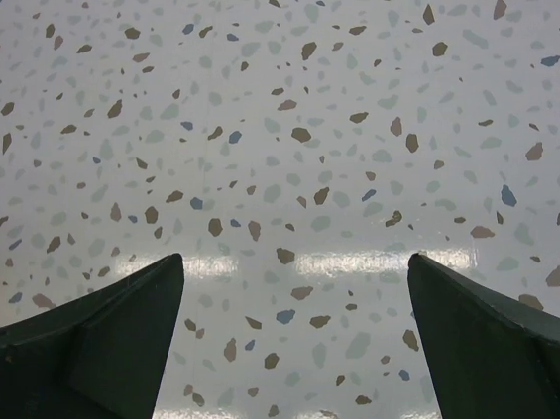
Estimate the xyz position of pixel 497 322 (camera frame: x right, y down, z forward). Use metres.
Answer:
(0.047, 0.024, 0.081)

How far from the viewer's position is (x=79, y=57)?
48.4cm

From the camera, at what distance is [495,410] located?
81 mm

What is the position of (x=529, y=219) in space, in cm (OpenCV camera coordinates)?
(23.1, 0.9, 34.8)

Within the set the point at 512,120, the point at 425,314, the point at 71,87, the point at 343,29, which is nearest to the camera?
the point at 425,314

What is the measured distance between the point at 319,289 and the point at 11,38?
0.50 m

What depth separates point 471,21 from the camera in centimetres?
41.2

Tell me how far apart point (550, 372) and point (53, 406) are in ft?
0.29

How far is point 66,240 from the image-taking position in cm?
42.0

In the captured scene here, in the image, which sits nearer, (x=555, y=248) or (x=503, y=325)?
(x=503, y=325)

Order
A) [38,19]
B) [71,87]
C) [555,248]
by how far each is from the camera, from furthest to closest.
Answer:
[38,19], [71,87], [555,248]

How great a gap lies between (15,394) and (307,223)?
327 millimetres

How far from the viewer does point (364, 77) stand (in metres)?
0.41

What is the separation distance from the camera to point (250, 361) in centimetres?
35.6

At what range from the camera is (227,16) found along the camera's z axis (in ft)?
1.52

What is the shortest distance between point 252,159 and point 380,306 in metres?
0.19

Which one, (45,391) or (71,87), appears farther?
(71,87)

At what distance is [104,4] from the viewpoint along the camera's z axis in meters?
0.50

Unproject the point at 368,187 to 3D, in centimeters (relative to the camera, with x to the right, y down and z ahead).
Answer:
(8.7, -2.1, 38.1)

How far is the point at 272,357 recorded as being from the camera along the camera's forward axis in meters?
0.35

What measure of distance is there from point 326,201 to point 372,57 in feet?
0.55

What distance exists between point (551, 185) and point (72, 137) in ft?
1.66
